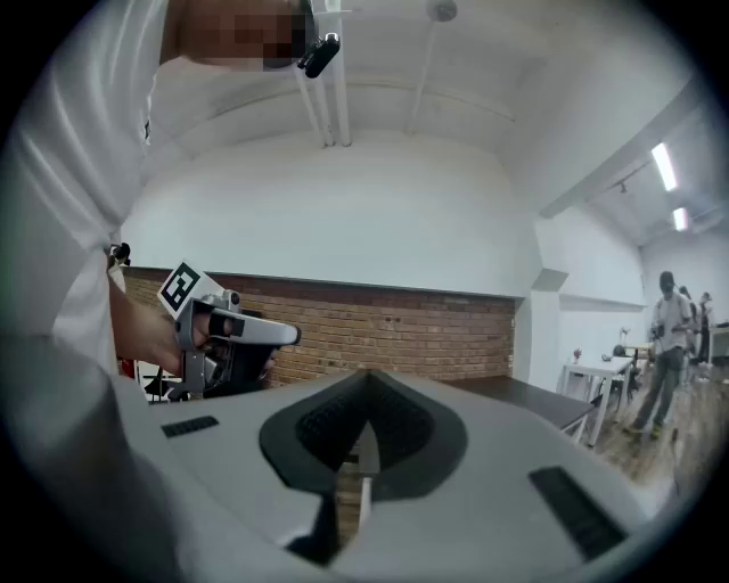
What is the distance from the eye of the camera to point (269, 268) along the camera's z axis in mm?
1158

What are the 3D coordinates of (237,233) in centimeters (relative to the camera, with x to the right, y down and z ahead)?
(-110.7, -43.4, 121.6)

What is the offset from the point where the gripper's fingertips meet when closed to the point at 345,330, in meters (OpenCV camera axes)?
(-0.156, 0.276, 1.101)

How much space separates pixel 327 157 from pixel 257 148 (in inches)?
37.30

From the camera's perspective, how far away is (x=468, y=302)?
123.3cm

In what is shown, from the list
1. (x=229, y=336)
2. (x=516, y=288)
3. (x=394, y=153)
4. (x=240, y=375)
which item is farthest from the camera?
(x=394, y=153)

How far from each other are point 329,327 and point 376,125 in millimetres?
2043

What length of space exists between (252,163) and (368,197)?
137.3cm

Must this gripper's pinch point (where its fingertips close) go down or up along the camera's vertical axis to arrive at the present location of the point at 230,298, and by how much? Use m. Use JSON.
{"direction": "up", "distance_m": 0.032}

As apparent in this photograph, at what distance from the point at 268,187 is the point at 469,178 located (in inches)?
73.02

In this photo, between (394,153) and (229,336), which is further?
(394,153)

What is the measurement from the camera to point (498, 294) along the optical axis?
1.112m

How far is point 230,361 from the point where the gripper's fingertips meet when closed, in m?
0.216

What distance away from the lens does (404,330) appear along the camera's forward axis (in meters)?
1.203

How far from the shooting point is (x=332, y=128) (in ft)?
4.196

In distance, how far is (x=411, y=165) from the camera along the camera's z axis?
1325mm

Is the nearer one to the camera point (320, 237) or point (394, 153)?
point (320, 237)

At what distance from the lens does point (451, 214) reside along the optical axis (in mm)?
1228

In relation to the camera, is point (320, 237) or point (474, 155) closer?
point (320, 237)

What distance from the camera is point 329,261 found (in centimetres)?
116.0

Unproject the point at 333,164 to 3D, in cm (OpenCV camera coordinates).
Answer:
(-31.3, -107.8, 133.1)

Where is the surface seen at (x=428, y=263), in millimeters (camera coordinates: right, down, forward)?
(422, -151, 1153)

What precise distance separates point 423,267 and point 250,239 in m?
1.356

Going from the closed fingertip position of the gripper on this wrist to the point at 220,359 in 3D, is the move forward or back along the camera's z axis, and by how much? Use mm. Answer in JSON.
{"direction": "forward", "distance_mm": 77}

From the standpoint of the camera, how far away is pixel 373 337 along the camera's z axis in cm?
119.7

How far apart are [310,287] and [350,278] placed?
0.351 m

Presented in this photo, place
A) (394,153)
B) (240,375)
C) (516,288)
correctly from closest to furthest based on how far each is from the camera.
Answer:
(240,375) < (516,288) < (394,153)
